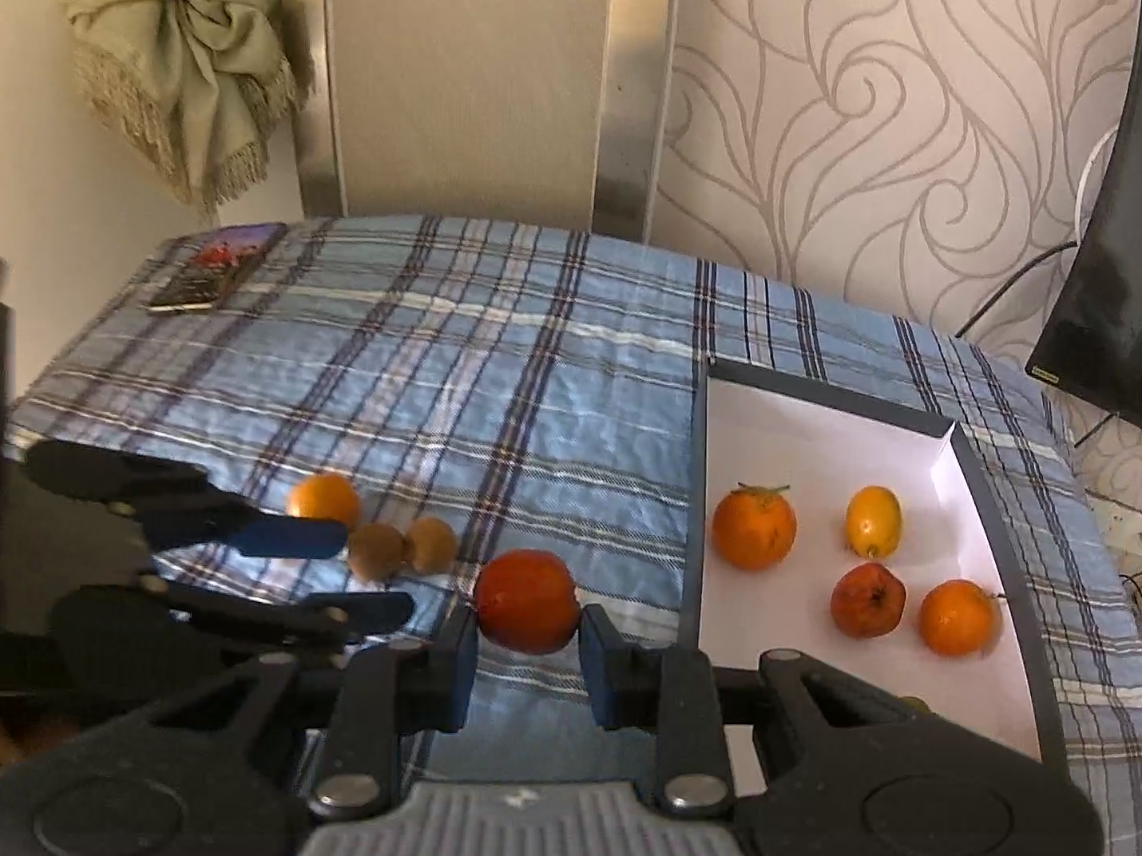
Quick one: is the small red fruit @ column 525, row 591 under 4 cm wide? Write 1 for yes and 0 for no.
1

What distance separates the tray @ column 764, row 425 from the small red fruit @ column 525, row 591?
Around 23.8 cm.

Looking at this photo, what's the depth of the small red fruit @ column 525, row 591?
Around 13.5 cm.

